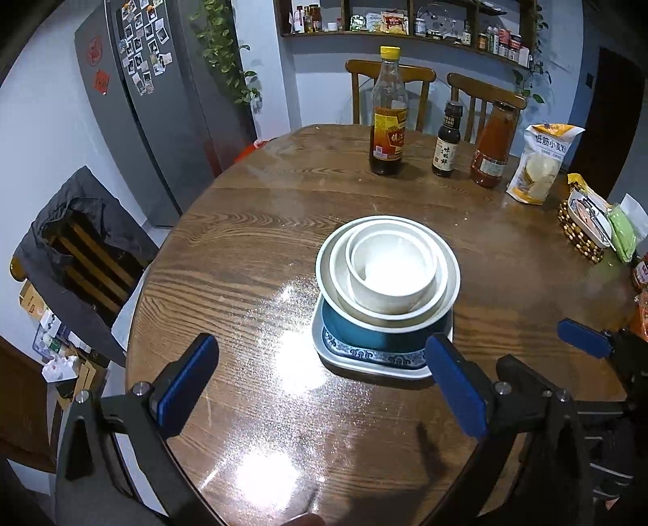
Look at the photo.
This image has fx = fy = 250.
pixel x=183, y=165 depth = 43.0 inches
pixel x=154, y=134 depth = 36.6 inches
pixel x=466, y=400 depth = 2.7 inches
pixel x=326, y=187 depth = 16.8 inches
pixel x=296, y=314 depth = 11.1 inches
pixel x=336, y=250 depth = 9.6 inches
